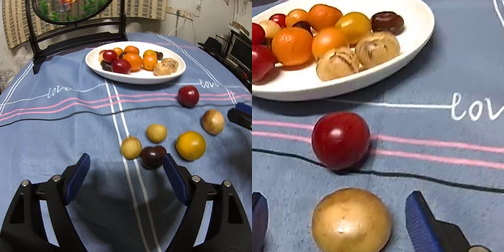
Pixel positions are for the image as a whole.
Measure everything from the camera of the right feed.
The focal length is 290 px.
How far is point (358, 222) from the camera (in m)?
0.15
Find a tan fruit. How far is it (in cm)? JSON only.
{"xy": [352, 226], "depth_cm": 14.7}
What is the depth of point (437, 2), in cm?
36.7
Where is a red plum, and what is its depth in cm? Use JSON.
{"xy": [341, 140], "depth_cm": 19.1}
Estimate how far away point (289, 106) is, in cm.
27.3
